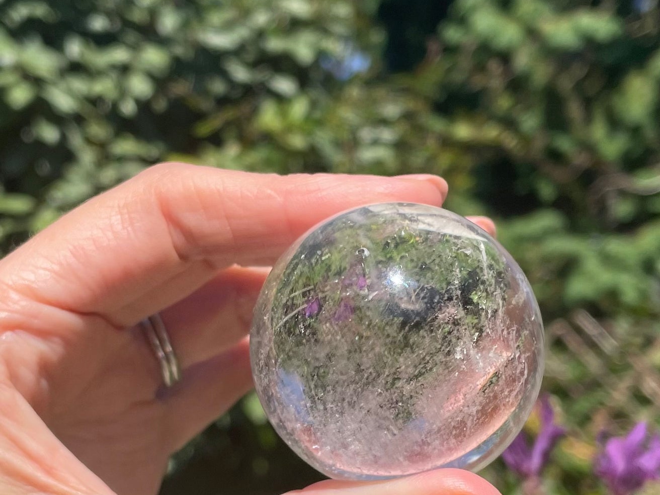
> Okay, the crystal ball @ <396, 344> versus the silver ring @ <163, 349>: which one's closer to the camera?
the crystal ball
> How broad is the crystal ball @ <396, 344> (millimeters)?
41 mm
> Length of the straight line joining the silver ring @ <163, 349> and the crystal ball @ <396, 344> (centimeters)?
8.1 cm
